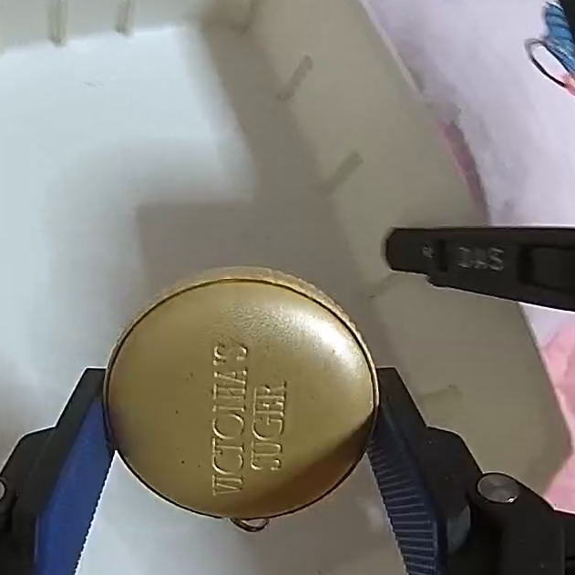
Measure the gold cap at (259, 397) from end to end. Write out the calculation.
Actual size ~ 5.3 cm
Opposite edges: (111, 361), (369, 425)
Apparent size = sqrt((369 - 111)**2 + (425 - 361)**2) = 266 px
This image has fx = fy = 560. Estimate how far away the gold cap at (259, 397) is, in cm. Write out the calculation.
Distance = focal length * actual size / apparent size = 560 * 5.3 / 266 = 11.2 cm
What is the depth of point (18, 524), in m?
0.070
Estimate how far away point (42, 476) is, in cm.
8.0
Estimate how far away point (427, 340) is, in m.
0.238
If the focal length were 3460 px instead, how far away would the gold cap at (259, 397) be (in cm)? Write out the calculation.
Distance = focal length * actual size / apparent size = 3460 * 5.3 / 266 = 68.9 cm
